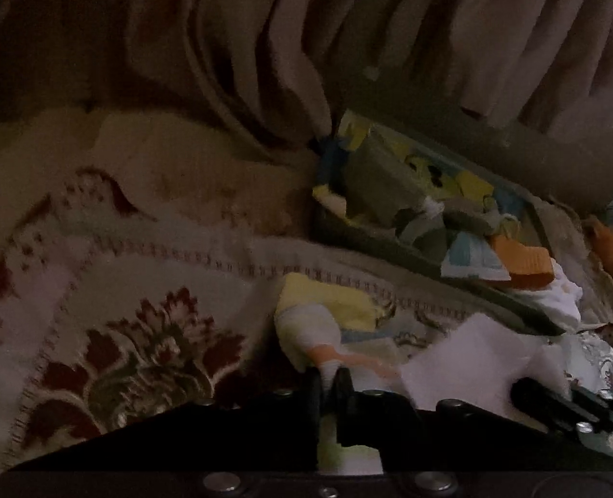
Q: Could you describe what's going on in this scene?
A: In a dimly lit spot, a dark gripper is over a patterned fabric, with a bundle of pale and yellow cloth between its jaws. Behind it, a long container holds a jumble of small fabric items, and draped curtain-like cloth hangs at the back.
Q: From this vantage point, how far off is the patterned bedspread at (130, 335)? I need it in inches. Leave out the unit.
A: 8.0
Q: What distance is the orange cloth at (523, 261) from the camera at? I need it in inches. Leave out the unit.
A: 13.9
Q: How far is the long dark tray at (363, 241) located from the spot at (140, 297)? I need it in inches. Leave out the unit.
A: 7.3
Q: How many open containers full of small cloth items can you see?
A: Just one.
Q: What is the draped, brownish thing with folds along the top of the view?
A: It looks like a curtain.
Q: What distance separates the long dark tray at (363, 241) from the camera? I need it in inches. Leave out the unit.
A: 12.2
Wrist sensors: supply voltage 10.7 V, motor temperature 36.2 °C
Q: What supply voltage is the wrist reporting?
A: The supply voltage reads 10.7 V.
